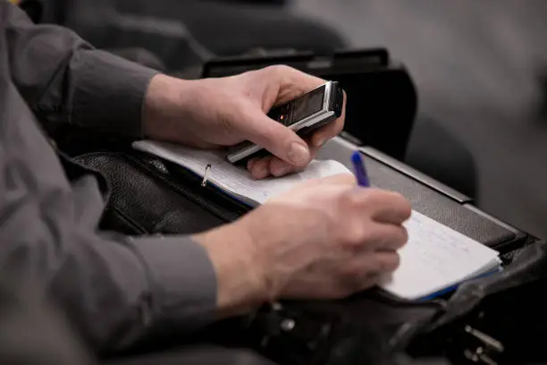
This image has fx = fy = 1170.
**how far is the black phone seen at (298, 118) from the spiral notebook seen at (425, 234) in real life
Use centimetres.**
About 13.9 cm.

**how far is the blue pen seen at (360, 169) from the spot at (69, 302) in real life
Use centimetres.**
About 21.8 cm.

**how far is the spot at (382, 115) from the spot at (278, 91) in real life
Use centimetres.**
About 21.7 cm.

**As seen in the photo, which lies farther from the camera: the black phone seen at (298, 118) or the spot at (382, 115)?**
The spot at (382, 115) lies farther out.

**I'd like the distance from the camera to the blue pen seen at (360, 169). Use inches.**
It's 31.4 in away.

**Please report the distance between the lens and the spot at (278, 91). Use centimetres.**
Roughly 94.7 cm.

